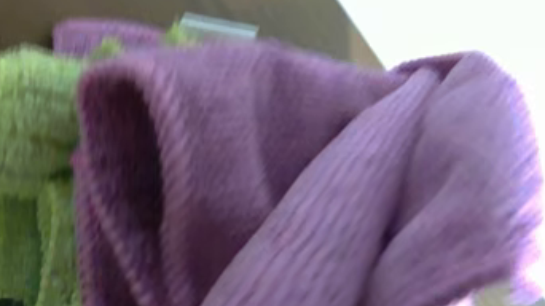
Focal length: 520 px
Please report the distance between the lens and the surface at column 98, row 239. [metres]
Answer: The depth is 0.097 metres.
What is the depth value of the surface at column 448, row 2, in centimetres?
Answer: About 29.0 centimetres from the camera.
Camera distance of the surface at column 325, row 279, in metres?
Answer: It's about 0.078 metres away.
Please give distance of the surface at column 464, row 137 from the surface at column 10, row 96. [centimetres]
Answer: Around 8.5 centimetres, point to point.
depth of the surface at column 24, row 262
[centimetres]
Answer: The depth is 10.2 centimetres.
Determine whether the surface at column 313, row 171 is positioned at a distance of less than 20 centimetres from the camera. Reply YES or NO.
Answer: YES
